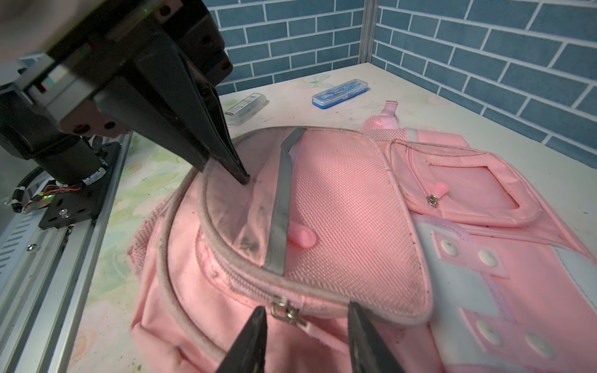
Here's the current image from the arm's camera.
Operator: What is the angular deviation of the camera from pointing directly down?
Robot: 47 deg
